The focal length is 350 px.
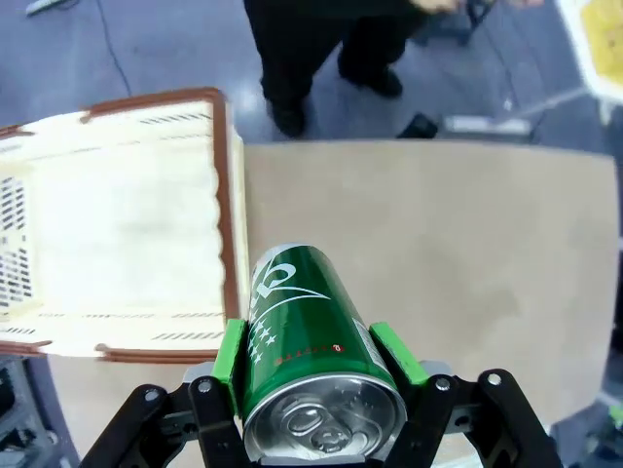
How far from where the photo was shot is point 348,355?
10.4cm

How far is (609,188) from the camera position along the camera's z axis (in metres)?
0.581

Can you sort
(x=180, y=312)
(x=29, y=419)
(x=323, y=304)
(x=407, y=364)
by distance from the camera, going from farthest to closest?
(x=29, y=419) → (x=180, y=312) → (x=323, y=304) → (x=407, y=364)

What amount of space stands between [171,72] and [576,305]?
5.116 feet

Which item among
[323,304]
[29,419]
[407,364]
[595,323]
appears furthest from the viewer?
[29,419]

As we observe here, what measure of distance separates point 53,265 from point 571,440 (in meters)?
2.715

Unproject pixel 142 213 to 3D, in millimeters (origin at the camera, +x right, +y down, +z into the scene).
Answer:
(-249, -40, 482)

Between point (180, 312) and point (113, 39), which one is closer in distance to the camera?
point (180, 312)

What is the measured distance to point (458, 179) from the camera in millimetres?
534

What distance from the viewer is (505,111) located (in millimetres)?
1425

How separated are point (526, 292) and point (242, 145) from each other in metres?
0.549

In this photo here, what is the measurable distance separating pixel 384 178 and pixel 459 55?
130.0 cm

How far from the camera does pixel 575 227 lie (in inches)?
22.46

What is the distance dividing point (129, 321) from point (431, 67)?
1512 millimetres

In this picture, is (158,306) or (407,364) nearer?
(407,364)

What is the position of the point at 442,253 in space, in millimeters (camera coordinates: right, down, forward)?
(209, 21, 537)

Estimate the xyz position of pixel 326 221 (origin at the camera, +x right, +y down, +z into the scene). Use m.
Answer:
(0.023, -0.026, 0.515)

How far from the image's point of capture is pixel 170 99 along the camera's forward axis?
29.0 cm

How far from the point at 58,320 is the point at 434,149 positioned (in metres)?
0.621

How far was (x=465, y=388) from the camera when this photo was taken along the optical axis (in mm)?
100

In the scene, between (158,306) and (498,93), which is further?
(498,93)

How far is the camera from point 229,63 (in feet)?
4.252

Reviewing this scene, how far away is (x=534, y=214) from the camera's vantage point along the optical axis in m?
0.555
